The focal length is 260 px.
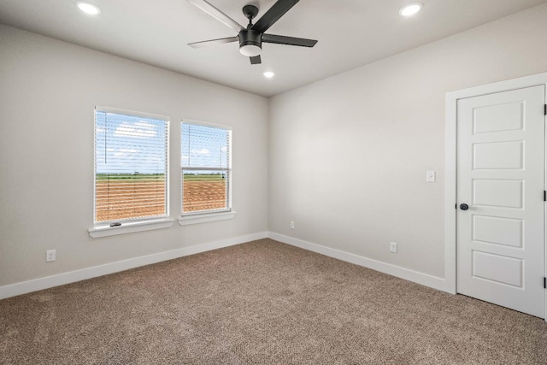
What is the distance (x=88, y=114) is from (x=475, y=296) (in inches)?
192

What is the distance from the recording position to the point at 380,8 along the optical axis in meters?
2.35

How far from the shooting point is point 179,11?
2396mm

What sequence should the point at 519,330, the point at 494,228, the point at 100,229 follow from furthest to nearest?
the point at 100,229, the point at 494,228, the point at 519,330

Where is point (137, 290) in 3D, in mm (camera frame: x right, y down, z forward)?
(-1518, 1199, 2842)

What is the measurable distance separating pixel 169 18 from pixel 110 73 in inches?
53.1

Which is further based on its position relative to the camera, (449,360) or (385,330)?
(385,330)

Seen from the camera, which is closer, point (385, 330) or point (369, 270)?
point (385, 330)

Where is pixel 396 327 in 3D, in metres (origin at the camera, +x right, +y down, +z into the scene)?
(1.04, 1.23, 2.16)

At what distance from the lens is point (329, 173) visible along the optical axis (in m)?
4.08

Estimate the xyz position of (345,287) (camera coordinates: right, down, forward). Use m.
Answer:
(0.83, 1.21, 2.94)

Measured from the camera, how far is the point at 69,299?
2.62 meters

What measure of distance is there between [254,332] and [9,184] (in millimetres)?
2945

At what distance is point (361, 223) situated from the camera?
366cm

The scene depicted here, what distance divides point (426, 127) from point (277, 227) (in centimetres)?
305

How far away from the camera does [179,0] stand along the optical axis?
2234mm

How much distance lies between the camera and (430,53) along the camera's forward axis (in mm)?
2959

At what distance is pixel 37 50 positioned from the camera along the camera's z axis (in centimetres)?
281

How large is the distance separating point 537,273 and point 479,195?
0.82m

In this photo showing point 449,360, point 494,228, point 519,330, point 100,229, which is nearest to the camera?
point 449,360

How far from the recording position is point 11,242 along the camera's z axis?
106 inches

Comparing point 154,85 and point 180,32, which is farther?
point 154,85

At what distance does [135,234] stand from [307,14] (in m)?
3.41
